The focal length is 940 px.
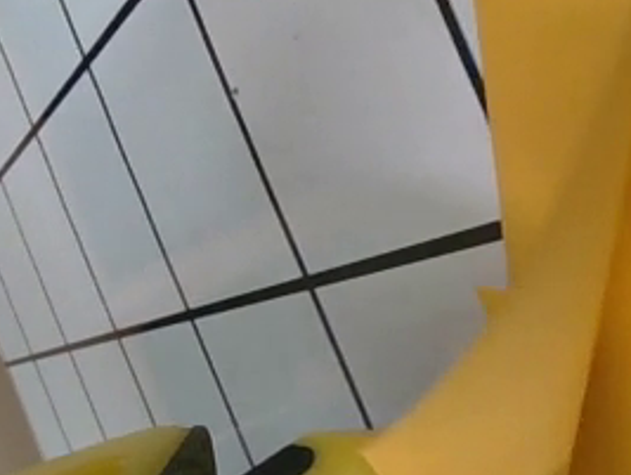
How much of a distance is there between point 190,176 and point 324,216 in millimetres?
77

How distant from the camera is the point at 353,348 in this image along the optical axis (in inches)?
10.03

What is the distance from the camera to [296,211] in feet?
0.831

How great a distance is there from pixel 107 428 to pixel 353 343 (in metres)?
0.301

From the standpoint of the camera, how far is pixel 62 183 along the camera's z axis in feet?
1.407

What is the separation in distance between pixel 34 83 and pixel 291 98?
8.50 inches

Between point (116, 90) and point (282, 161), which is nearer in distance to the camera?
point (282, 161)

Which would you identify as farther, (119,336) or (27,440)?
(27,440)

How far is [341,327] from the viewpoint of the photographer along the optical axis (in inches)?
10.10

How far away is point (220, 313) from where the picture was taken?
0.326m

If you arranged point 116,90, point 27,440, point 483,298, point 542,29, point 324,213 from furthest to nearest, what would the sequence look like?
point 27,440 > point 116,90 > point 324,213 > point 483,298 > point 542,29

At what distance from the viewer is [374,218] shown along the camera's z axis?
0.730 ft

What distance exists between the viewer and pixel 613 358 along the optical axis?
0.166 m

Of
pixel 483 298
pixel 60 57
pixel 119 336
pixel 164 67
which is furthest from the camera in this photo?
pixel 119 336

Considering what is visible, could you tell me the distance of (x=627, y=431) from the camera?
0.169m

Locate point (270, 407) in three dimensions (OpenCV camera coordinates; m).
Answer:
(-0.014, 0.055, 0.319)

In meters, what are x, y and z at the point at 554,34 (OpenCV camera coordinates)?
(0.040, -0.034, 0.153)

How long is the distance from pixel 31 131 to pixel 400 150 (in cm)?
28.4

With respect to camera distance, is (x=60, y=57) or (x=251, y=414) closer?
(x=251, y=414)

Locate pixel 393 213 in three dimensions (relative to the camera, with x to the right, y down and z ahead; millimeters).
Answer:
(18, -6, 215)

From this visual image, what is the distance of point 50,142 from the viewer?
16.70 inches

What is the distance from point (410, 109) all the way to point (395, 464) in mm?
75

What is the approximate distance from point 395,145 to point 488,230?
3.0 centimetres
